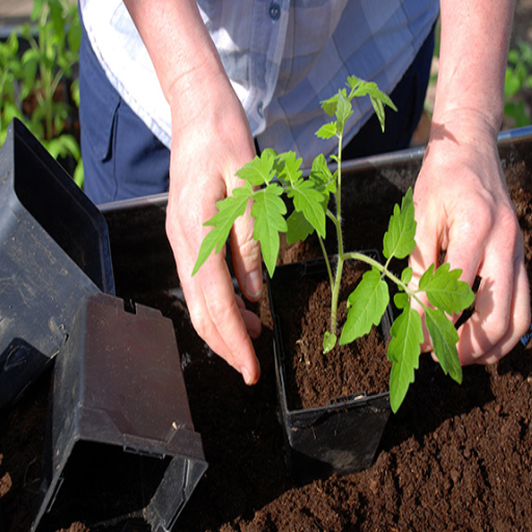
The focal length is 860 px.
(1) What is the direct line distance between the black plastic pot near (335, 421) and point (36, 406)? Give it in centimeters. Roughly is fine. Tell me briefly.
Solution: Close to 20 centimetres.
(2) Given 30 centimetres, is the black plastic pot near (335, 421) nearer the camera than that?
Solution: no
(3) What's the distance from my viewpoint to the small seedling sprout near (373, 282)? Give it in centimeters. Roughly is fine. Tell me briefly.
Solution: Depth: 46 centimetres.
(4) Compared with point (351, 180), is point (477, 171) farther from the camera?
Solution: no
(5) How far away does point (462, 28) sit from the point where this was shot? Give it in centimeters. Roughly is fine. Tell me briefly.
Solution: 55 centimetres or so.
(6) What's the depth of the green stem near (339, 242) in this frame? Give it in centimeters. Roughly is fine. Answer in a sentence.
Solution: The depth is 50 centimetres.
